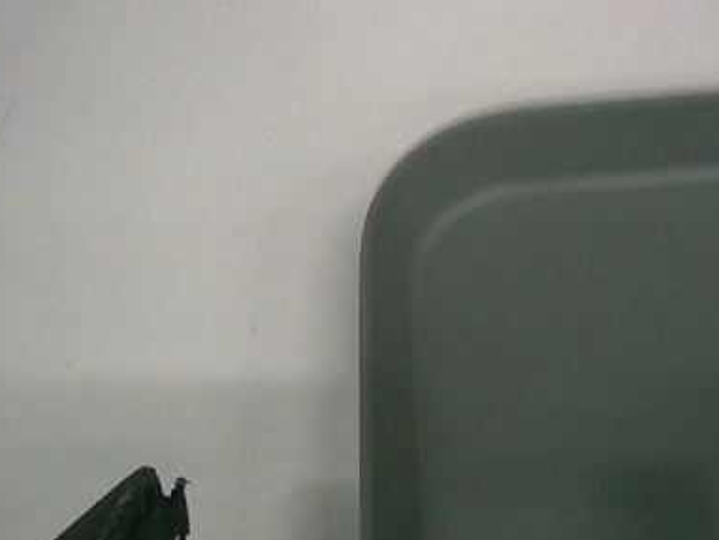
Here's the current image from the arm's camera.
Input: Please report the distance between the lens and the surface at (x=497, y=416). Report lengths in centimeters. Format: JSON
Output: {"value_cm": 14.4}
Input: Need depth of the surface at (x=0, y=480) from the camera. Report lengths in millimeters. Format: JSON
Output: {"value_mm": 155}
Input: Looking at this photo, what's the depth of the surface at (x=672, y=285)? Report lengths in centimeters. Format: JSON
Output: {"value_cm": 15.6}
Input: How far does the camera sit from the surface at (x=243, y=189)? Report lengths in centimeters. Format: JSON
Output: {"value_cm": 19.3}
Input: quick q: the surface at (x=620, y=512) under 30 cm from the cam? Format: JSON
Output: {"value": true}
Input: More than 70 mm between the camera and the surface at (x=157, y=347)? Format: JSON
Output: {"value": true}
